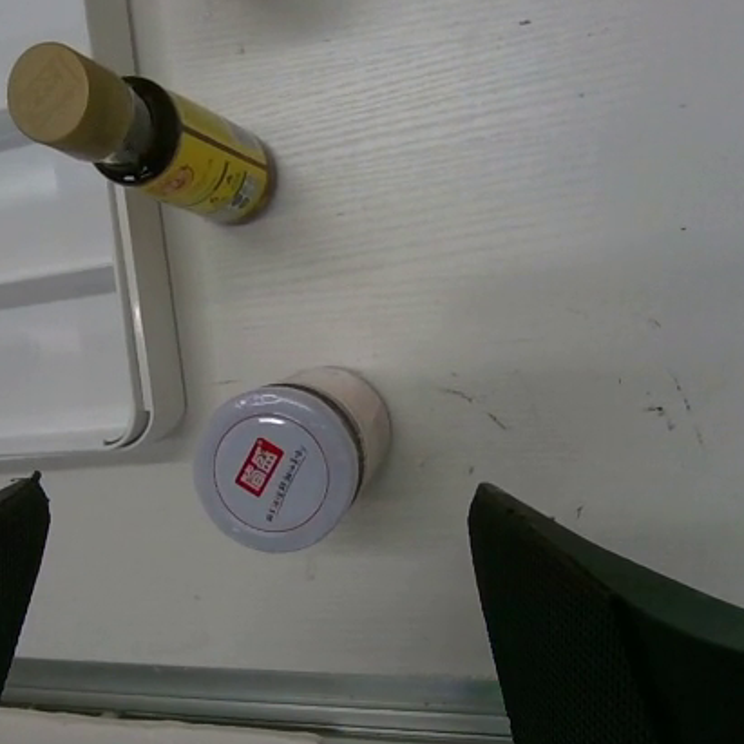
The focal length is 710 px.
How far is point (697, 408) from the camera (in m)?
0.300
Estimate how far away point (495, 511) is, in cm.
13.1
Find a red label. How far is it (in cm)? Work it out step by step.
Pixel: (263, 458)
Opposite edges: (246, 491), (271, 445)
Span in the image = √((271 − 246)² + (491 − 445)²) = 52 px
Real span ≈ 2.0 cm
Depth = focal length × real span ÷ span in the image = 710 × 2.0 ÷ 52 = 27.3 cm
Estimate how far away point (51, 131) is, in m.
0.202
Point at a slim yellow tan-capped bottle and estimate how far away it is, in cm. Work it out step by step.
Pixel: (154, 142)
Opposite edges: (117, 181), (163, 88)
Span in the image = √((163 − 117)² + (181 − 88)²) = 104 px
Real span ≈ 3.4 cm
Depth = focal length × real span ÷ span in the image = 710 × 3.4 ÷ 104 = 23.2 cm
